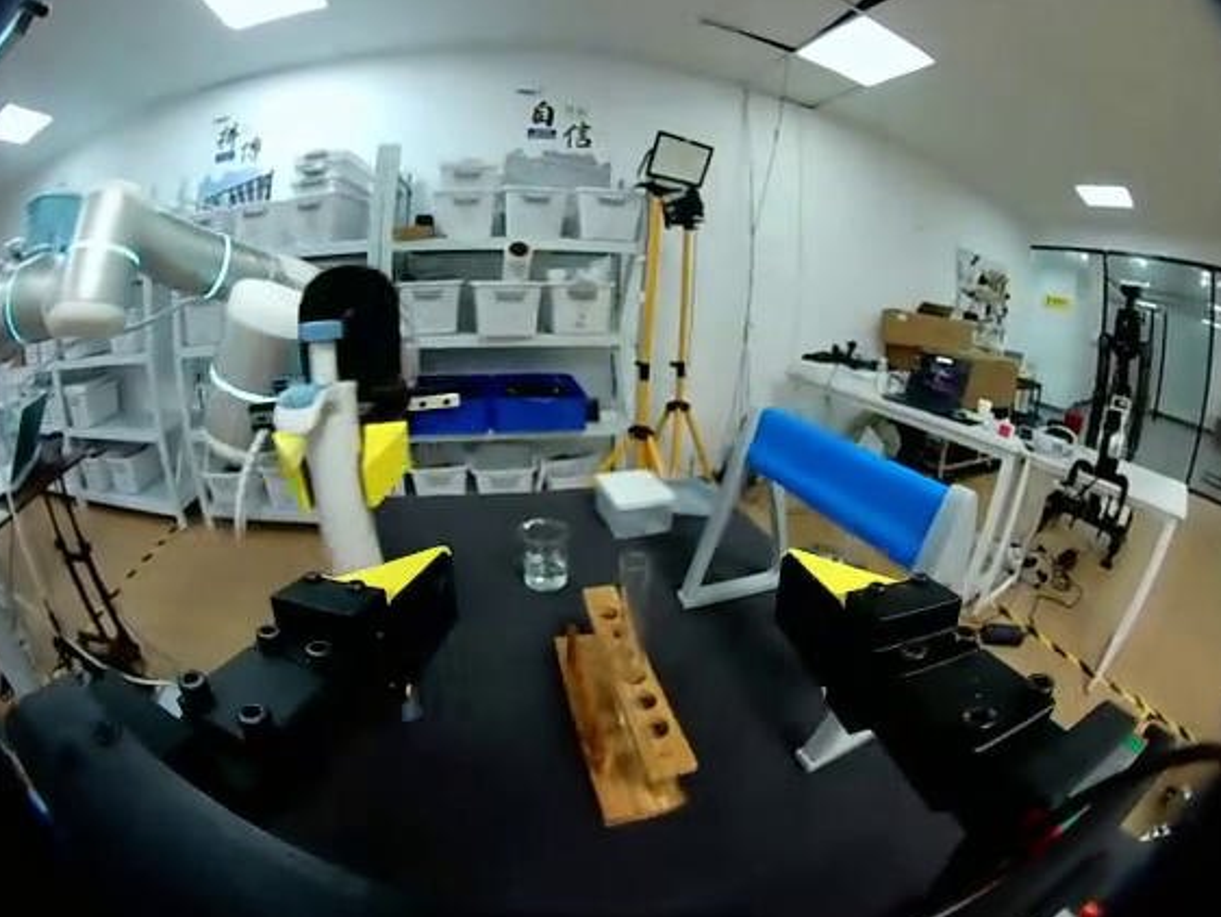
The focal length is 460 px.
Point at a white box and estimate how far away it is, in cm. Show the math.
Position in the image: (507, 305)
Endpoints: (476, 308), (537, 308)
Span in pixels = 537 − 476 = 61 px
True span ≈ 25.3 cm
Distance from the camera = focal length × true span ÷ span in pixels = 460 × 25.3 ÷ 61 = 190.8 cm
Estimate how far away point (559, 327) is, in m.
1.971
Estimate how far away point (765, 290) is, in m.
2.780
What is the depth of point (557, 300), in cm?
192.2
